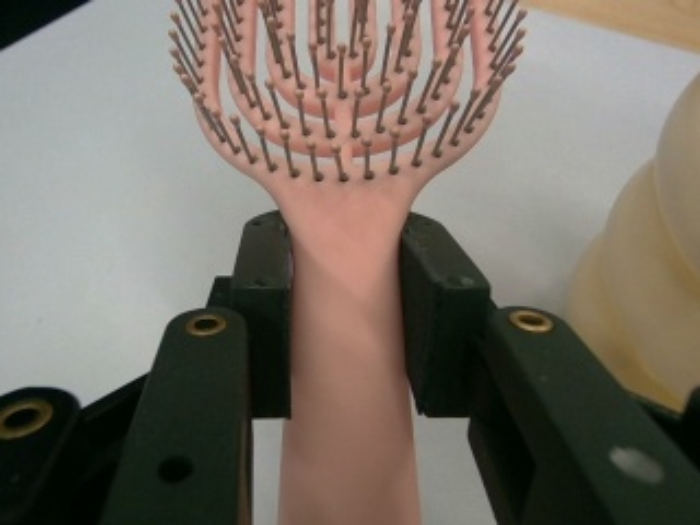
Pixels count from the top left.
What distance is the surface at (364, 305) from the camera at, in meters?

0.088 m, roughly.

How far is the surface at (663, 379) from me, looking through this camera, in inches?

Estimated at 4.8 in.

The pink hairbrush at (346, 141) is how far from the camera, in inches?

Roughly 3.6 in from the viewpoint.

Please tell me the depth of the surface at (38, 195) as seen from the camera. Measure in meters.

Approximately 0.229 m.

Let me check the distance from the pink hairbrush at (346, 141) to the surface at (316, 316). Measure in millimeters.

Somewhere around 33 mm.

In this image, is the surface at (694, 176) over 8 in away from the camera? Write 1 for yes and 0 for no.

0

